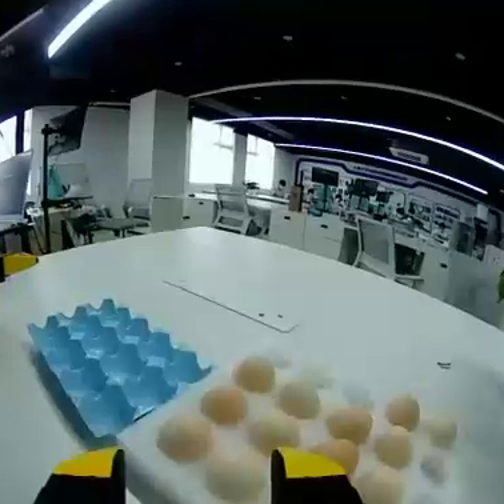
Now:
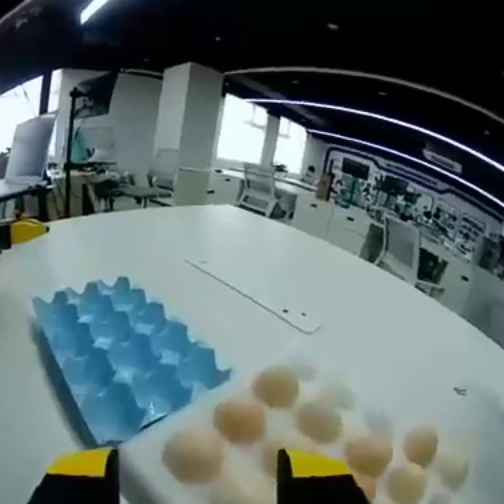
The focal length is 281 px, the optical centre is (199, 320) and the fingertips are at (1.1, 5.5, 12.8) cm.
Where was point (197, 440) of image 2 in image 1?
[186, 425]
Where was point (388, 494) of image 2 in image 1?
[374, 455]
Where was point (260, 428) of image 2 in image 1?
[243, 411]
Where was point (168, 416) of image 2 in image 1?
[157, 408]
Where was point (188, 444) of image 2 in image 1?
[178, 429]
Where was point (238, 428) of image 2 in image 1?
[222, 412]
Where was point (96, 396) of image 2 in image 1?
[92, 400]
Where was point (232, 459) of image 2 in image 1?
[220, 438]
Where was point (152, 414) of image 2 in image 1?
[142, 408]
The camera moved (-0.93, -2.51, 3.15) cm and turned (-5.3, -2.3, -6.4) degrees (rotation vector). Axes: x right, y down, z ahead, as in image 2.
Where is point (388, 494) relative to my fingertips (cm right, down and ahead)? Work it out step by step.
Same point in image 1: (374, 455)
Lens distortion: too large to triangulate
Depth ≈ 15.7 cm
Right of the camera ≈ 15.4 cm
Down from the camera ≈ 14.1 cm
Offset = (right, down, depth) - fingertips = (15.4, 14.1, 15.7) - (1.1, 5.5, 12.8) = (14.3, 8.6, 2.9) cm
Between the fingers? no
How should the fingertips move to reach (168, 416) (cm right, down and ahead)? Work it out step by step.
Same point in image 1: (157, 408)
Lens distortion: small
With the camera's turn undone = (157, 408) rotated by (5.3, 2.3, 6.4) degrees = (161, 375)
Parallax in y = 375 - 416 = -41 px
Pixels from centre = 375 - 320 = 55 px
Depth = (focal length × move down - pixels from centre × move ahead) / parallax = (281 × (-2.51) - 55 × 3.15) / (-41) = (-705.31 - 173.25) / (-41) = -878.56 / (-41) = 21.4 cm
Right of the camera ≈ -2.4 cm
Down from the camera ≈ 7.6 cm
Offset = (right, down, depth) - fingertips = (-2.4, 7.6, 21.4) - (1.1, 5.5, 12.8) = (-3.5, 2.1, 8.6) cm
Between the fingers? no
